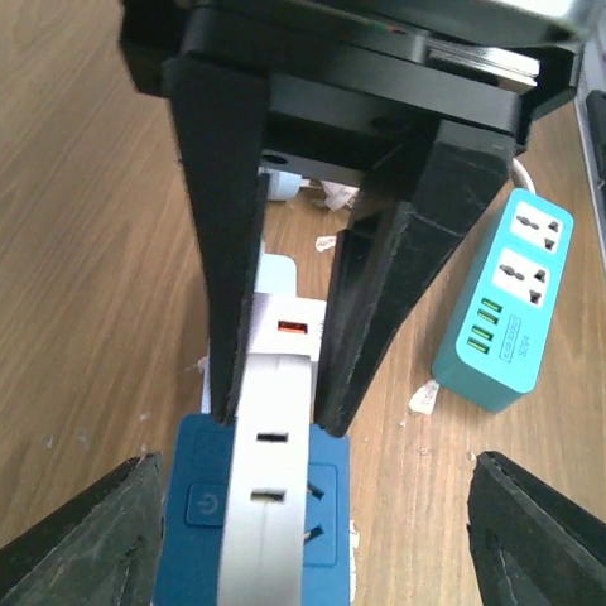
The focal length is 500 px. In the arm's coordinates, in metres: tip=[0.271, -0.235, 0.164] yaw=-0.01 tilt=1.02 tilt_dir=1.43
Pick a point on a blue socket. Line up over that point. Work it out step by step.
Blue socket: at (198, 504)
Going straight down, the gripper lands at: (291, 513)
Gap right in the picture: about -0.022 m
Gap up in the picture: about 0.009 m
Picture right, in the arm's axes = (cos(yaw), sin(yaw)) = (cos(-0.01), sin(-0.01)) = (1.000, -0.010)
Picture up, in the arm's axes = (-sin(yaw), cos(yaw)) = (0.010, 1.000)
Move = gap right * picture right + gap up * picture up = -0.022 * (1.000, -0.010) + 0.009 * (0.010, 1.000) = (-0.022, 0.009) m
Target = tip + move = (0.271, -0.235) + (-0.022, 0.009) = (0.249, -0.226) m
Distance to move = sqrt((-0.022)^2 + 0.009^2) = 0.024 m
Lined up before moving (within 0.02 m)? 0.024 >= 0.02, so no
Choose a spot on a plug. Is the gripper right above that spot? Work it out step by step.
Plug: at (270, 442)
Going straight down, the gripper lands at: (291, 513)
Gap right in the picture: about -0.005 m
Gap up in the picture: about 0.018 m
Picture right, in the arm's axes = (cos(yaw), sin(yaw)) = (cos(-0.01), sin(-0.01)) = (1.000, -0.010)
Picture up, in the arm's axes = (-sin(yaw), cos(yaw)) = (0.010, 1.000)
Move = gap right * picture right + gap up * picture up = -0.005 * (1.000, -0.010) + 0.018 * (0.010, 1.000) = (-0.005, 0.018) m
Target = tip + move = (0.271, -0.235) + (-0.005, 0.018) = (0.266, -0.217) m
Distance to move = sqrt((-0.005)^2 + 0.018^2) = 0.019 m
Lined up (within 0.02 m)? 0.019 < 0.02, so yes
